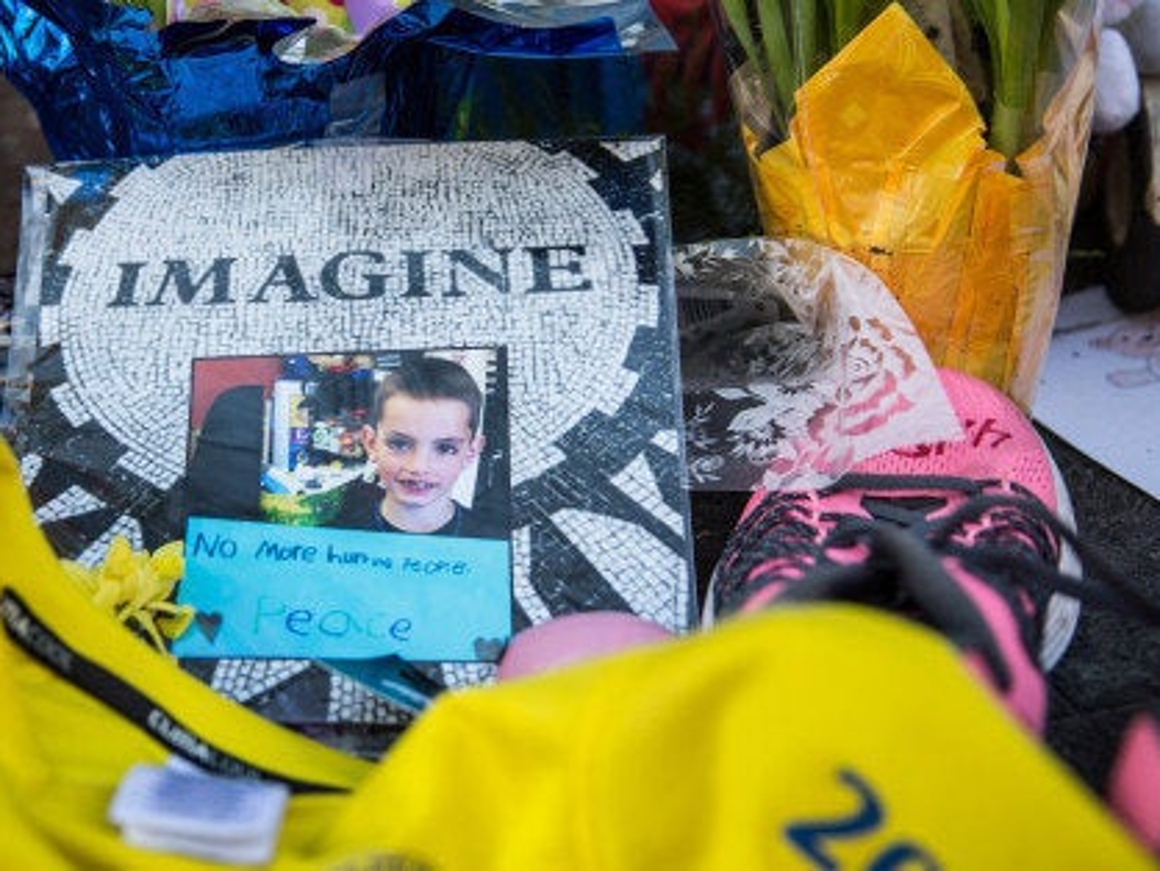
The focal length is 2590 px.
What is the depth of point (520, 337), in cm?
86.3
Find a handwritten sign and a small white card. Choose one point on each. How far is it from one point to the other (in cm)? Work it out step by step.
Handwritten sign: pixel (342, 594), depth ≈ 81.5 cm
Small white card: pixel (1153, 398), depth ≈ 101.0 cm
Gap in the image plane ≈ 32.0 cm
Depth gap = 101.0 - 81.5 = 19.5 cm
Distance = sqrt(gap in the image plane^2 + depth gap^2) = sqrt(32.0^2 + 19.5^2) = 37.5 cm
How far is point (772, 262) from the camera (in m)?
0.912
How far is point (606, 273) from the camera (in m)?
0.876
